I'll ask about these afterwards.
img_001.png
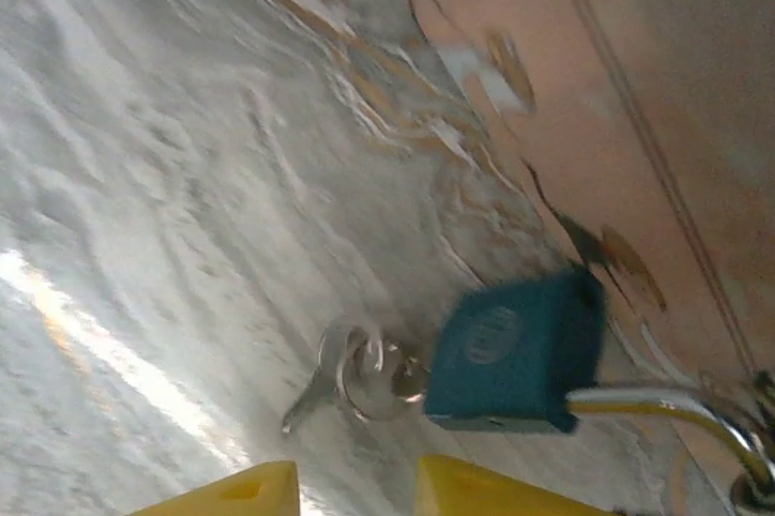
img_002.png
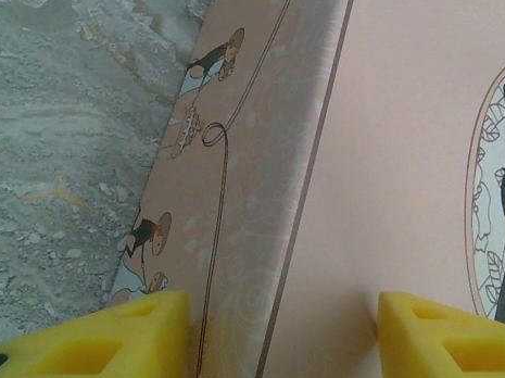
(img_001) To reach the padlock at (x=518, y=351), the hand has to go right.
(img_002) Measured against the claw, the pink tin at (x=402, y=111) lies right.
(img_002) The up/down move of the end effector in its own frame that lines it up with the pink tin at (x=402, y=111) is 4 centimeters up.
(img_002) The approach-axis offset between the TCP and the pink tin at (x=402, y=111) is 3 centimeters.
